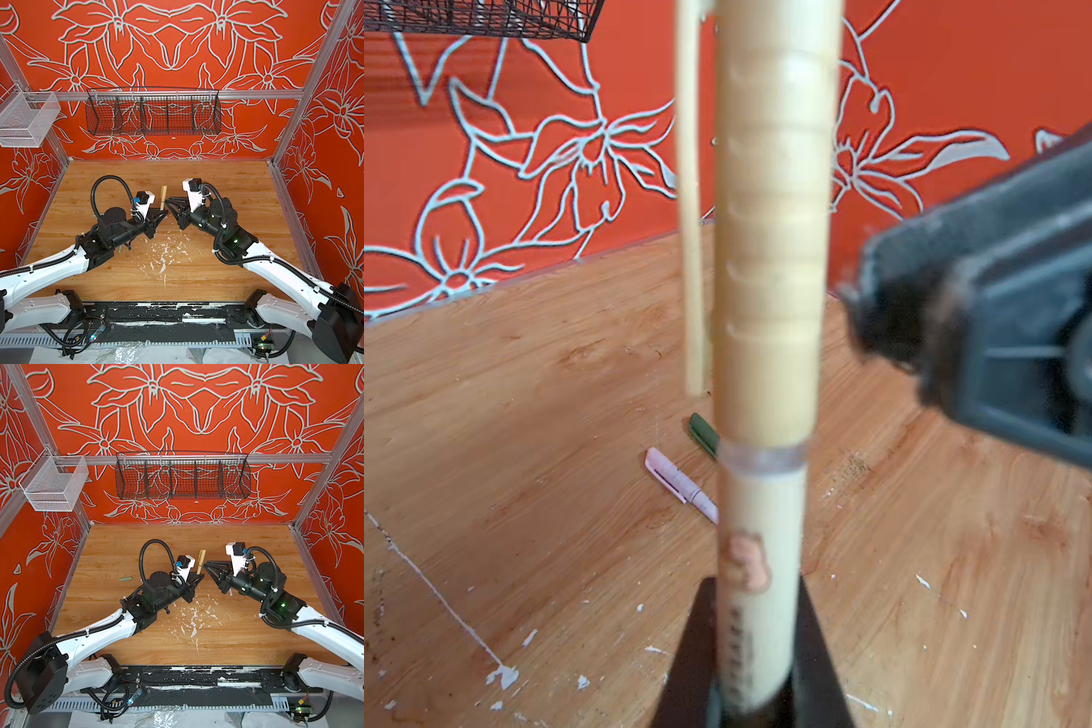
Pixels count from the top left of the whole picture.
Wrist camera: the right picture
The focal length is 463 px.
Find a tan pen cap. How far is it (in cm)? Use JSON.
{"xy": [771, 225], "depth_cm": 4.8}
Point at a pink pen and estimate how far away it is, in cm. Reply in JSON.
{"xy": [678, 482], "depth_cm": 38.6}
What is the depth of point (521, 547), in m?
0.332
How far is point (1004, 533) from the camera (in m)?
0.417
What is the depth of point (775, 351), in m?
0.051
